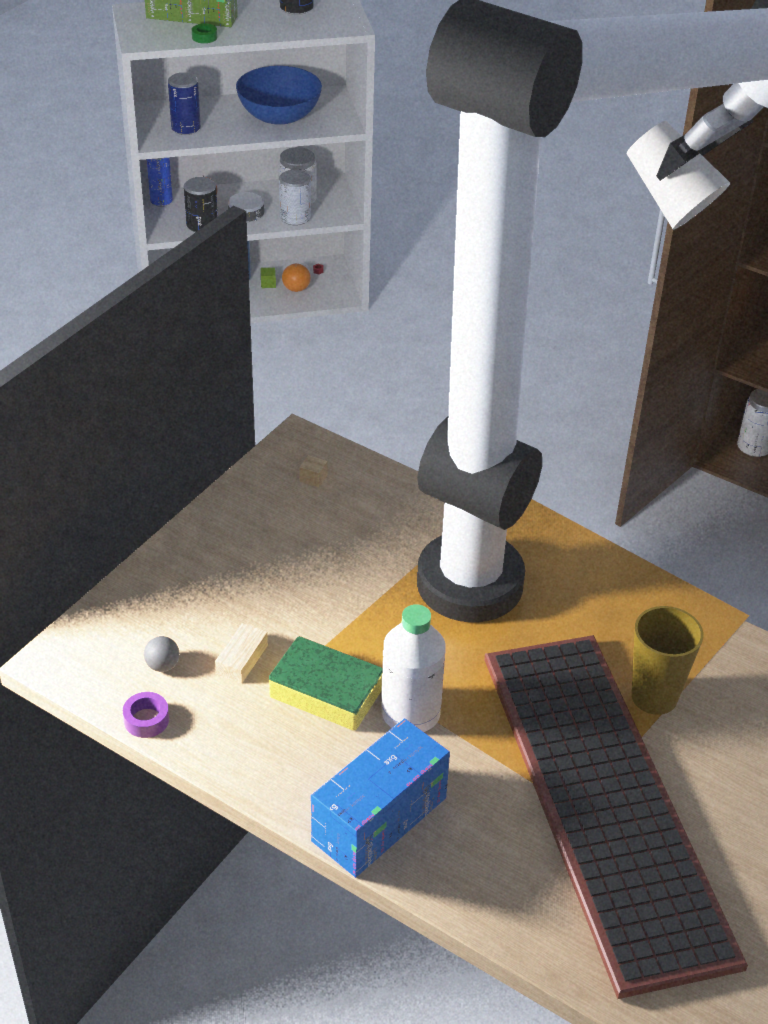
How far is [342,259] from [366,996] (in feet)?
6.757

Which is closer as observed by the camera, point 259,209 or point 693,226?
point 693,226

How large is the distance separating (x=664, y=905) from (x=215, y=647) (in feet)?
1.890

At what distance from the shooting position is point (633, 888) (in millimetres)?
1545

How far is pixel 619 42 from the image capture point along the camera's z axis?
1442mm

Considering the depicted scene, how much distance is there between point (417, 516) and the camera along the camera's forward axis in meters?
1.949

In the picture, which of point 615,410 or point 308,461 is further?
point 615,410

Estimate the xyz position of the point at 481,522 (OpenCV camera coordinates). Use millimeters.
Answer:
(108, 12, 1743)

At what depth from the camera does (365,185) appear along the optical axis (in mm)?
3623

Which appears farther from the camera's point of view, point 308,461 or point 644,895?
point 308,461

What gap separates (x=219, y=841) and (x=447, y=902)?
45.74 inches

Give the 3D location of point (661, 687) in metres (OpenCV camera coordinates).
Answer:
(0.298, 0.189, 1.687)

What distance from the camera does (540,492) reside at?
3.396 m

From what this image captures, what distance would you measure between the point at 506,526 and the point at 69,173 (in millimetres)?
2914

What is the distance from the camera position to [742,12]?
160.5 centimetres

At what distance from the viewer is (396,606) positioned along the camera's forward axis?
1.835 metres

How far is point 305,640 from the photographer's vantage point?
68.70 inches
